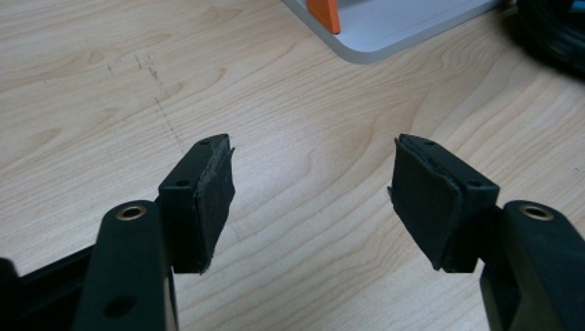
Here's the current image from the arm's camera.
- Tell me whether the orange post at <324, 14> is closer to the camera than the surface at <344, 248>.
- no
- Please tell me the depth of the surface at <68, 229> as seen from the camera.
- 16.0 centimeters
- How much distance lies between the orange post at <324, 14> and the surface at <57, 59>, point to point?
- 20.7 centimeters
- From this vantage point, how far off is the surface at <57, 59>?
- 22.3 centimeters
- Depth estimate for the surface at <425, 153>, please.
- 9.3 centimeters
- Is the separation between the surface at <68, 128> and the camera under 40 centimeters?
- yes
